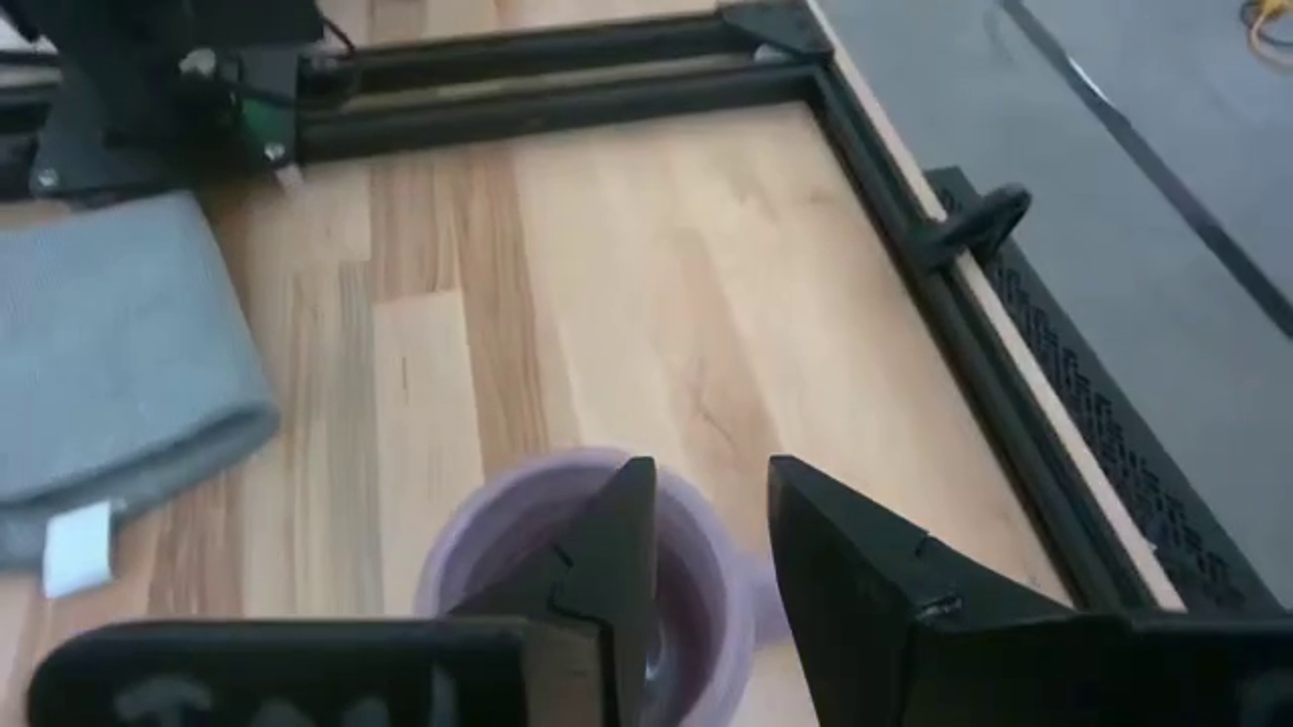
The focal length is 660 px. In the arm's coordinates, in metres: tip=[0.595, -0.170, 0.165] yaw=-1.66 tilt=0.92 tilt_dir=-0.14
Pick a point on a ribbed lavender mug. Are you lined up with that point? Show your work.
Ribbed lavender mug: at (720, 616)
Going straight down, the gripper lands at: (646, 649)
Error right in the picture ≈ 0.014 m
Error up in the picture ≈ -0.007 m (as if seen from straight overhead; perspective puts the point's pixel above the landing spot)
Picture right, in the arm's axes = (cos(yaw), sin(yaw)) = (cos(-1.66), sin(-1.66)) = (-0.089, -0.996)
Picture up, in the arm's axes = (-sin(yaw), cos(yaw)) = (0.996, -0.089)
Move = error right × picture right + error up × picture up = 0.014 × (-0.089, -0.996) + (-0.007) × (0.996, -0.089) = (-0.008, -0.013) m
New position = tip + move = (0.595, -0.170) + (-0.008, -0.013) = (0.587, -0.183) m
Length of the move = √((-0.008)² + (-0.013)²) = 0.015 m
Lined up (within 0.02 m)? 0.015 < 0.02, so yes
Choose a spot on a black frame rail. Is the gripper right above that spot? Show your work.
Black frame rail: at (764, 41)
Going straight down, the gripper lands at: (646, 649)
Error right in the picture ≈ 0.075 m
Error up in the picture ≈ 0.365 m
Picture right, in the arm's axes = (cos(yaw), sin(yaw)) = (cos(-1.66), sin(-1.66)) = (-0.089, -0.996)
Picture up, in the arm's axes = (-sin(yaw), cos(yaw)) = (0.996, -0.089)
Move = error right × picture right + error up × picture up = 0.075 × (-0.089, -0.996) + 0.365 × (0.996, -0.089) = (0.357, -0.107) m
New position = tip + move = (0.595, -0.170) + (0.357, -0.107) = (0.952, -0.277) m
Length of the move = √(0.357² + (-0.107)²) = 0.373 m
Lined up (within 0.02 m)? 0.373 ≥ 0.02, so no
